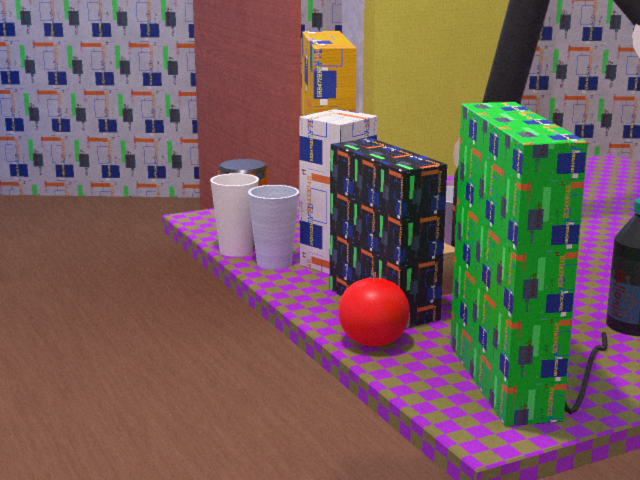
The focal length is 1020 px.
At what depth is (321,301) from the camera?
1292 mm

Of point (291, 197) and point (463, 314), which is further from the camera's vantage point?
point (291, 197)

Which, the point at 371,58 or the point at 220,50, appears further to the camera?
the point at 220,50

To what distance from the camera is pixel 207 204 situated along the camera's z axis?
12.755ft

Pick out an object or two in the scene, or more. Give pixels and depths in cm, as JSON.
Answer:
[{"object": "box", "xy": [516, 257], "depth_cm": 93.1}]

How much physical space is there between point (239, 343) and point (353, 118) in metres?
1.88

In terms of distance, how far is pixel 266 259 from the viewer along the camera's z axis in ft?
4.59

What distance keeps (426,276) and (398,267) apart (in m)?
0.04

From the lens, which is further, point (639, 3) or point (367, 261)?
point (639, 3)

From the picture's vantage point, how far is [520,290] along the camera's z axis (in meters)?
0.94

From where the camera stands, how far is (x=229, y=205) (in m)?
1.42

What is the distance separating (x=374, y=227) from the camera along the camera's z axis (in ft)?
3.98

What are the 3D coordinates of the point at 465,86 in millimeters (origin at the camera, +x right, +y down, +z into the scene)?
(456, -482, 3205)

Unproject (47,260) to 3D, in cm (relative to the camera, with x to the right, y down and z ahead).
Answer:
(-102.8, 7.7, 385.6)

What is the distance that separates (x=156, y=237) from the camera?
4121mm

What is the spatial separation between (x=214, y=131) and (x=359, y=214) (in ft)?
8.32

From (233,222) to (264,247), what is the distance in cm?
7.0

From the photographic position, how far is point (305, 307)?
1273mm
